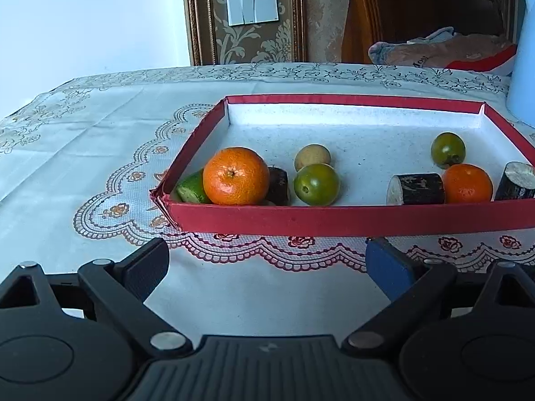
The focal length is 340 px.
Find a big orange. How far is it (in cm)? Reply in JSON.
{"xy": [235, 177], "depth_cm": 20.9}
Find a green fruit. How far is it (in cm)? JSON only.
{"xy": [317, 181], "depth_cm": 23.9}
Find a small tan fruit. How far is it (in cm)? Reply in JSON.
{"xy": [310, 155], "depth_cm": 27.9}
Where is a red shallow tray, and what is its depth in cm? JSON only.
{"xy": [360, 219], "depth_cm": 20.9}
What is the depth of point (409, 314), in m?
0.067
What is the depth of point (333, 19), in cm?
120.6
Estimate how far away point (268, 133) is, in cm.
36.3
